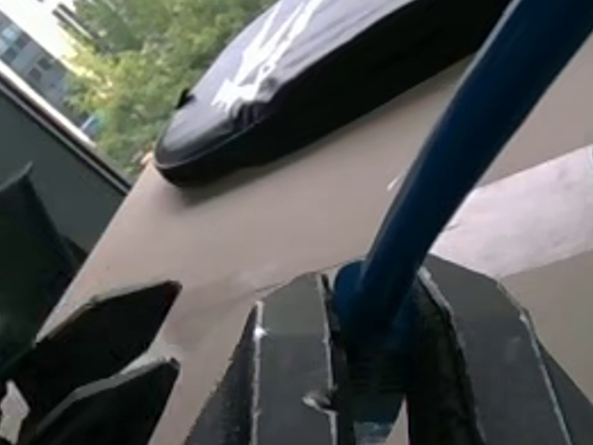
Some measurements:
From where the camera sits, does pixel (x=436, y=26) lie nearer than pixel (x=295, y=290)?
nope

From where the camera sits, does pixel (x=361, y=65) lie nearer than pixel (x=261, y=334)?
nope

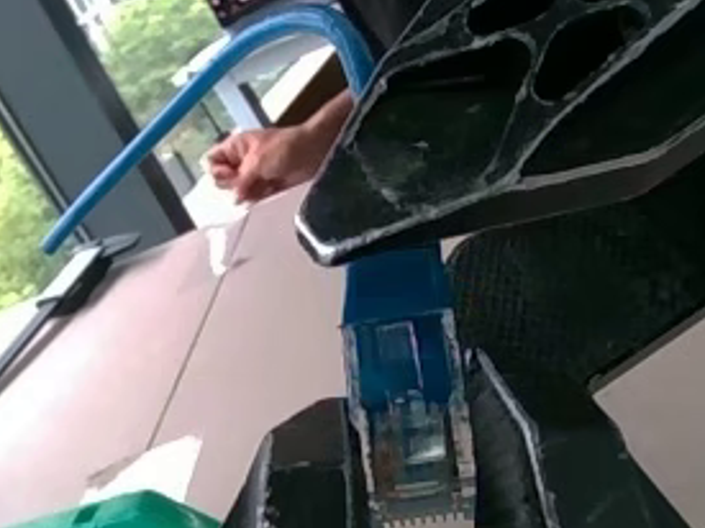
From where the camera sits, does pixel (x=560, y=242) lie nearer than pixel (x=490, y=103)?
nope

